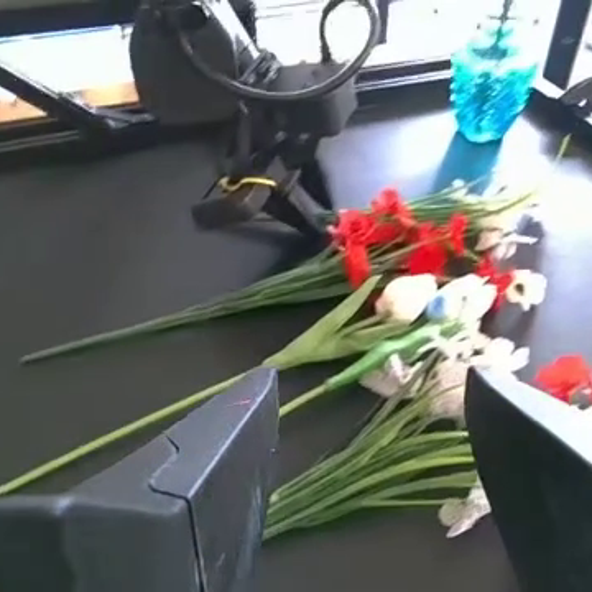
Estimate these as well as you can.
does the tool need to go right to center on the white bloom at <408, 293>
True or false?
True.
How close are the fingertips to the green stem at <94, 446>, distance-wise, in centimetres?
26.5 cm in a straight line.
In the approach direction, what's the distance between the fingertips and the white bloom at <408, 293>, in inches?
9.8 in in the pointing direction.
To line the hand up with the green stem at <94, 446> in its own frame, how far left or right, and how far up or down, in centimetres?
To center the green stem at <94, 446> on the tool axis, the gripper moves 15.1 cm left and 13.8 cm down.
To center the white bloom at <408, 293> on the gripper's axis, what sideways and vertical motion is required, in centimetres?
It's 4.3 cm right and 7.2 cm down in the gripper's frame.
